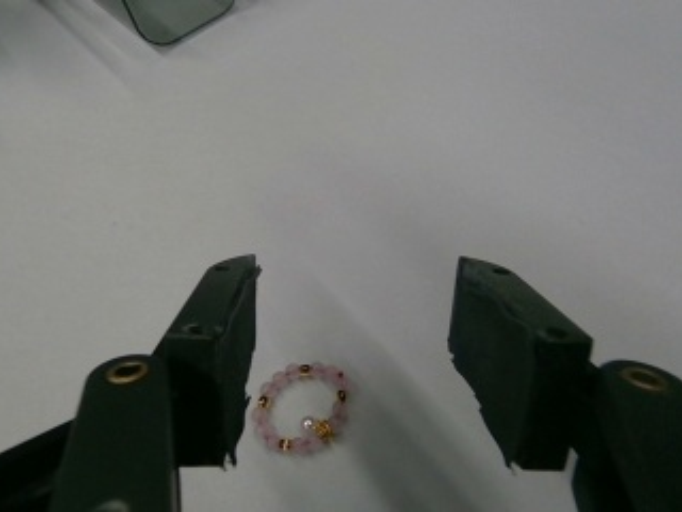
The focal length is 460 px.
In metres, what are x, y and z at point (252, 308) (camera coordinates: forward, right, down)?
(0.095, -0.018, 0.011)

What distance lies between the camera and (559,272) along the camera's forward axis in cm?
14.6

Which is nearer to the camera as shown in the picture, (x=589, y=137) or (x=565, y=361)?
(x=565, y=361)

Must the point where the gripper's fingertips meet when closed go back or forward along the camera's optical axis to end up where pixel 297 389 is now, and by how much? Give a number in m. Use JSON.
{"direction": "forward", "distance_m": 0.021}

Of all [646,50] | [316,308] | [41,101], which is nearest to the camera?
[316,308]

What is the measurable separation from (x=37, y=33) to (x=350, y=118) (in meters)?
0.209

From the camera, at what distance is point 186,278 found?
158 mm

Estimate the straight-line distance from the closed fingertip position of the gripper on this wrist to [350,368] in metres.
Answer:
0.035

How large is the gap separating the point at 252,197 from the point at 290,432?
8.7 centimetres

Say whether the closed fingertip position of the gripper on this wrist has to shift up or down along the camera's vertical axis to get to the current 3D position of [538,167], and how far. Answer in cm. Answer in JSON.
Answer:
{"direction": "up", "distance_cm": 3.8}

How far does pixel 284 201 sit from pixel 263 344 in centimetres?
5.6

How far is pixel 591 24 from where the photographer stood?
0.208m

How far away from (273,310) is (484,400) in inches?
3.10

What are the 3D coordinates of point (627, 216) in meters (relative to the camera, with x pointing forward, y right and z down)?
(0.154, 0.091, -0.013)

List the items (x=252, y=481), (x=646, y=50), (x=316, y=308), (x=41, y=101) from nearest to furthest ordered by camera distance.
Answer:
1. (x=252, y=481)
2. (x=316, y=308)
3. (x=646, y=50)
4. (x=41, y=101)

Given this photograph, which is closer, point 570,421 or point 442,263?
point 570,421

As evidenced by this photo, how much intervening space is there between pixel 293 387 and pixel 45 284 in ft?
0.335

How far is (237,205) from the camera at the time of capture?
0.568ft

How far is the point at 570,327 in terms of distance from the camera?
0.074m

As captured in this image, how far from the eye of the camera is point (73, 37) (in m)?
0.252

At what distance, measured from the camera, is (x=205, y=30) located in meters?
0.240

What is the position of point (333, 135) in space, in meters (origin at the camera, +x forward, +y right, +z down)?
(0.188, -0.003, -0.049)

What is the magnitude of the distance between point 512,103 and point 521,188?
4.4 cm

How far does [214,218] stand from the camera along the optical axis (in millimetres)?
171

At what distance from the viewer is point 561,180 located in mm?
164

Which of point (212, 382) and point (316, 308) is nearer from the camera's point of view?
point (212, 382)

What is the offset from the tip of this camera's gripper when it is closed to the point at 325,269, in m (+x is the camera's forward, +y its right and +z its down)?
(0.042, -0.006, -0.002)
